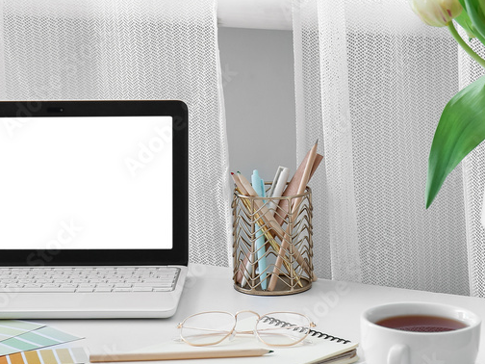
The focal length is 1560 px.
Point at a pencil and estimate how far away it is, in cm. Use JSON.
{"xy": [182, 355], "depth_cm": 136.1}
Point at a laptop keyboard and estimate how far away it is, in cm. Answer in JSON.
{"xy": [45, 280], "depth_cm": 156.9}
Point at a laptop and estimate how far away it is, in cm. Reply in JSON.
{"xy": [52, 210], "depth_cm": 161.3}
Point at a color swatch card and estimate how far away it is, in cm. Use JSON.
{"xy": [8, 362], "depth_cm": 136.8}
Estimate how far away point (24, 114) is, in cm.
161.5
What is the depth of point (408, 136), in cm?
163.1
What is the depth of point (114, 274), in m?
1.586
